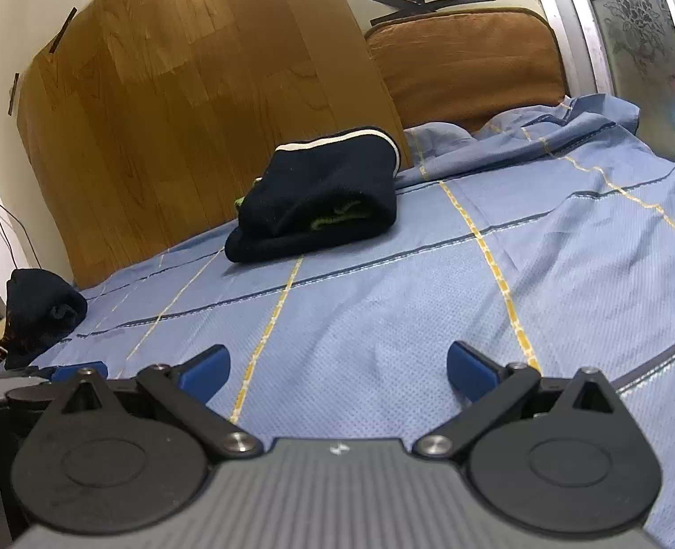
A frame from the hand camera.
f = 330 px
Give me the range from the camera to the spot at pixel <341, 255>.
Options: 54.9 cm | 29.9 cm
29.9 cm
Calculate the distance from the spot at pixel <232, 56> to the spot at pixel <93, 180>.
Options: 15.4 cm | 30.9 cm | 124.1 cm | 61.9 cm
30.9 cm
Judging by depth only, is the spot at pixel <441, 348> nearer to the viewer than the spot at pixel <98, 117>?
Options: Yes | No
Yes
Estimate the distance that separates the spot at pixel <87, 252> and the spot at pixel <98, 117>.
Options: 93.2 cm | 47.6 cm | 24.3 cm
24.3 cm
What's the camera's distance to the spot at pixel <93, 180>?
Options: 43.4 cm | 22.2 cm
43.4 cm
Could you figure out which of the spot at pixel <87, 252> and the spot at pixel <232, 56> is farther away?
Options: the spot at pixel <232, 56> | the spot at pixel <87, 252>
the spot at pixel <87, 252>
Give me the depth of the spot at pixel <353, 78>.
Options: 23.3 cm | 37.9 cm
37.9 cm
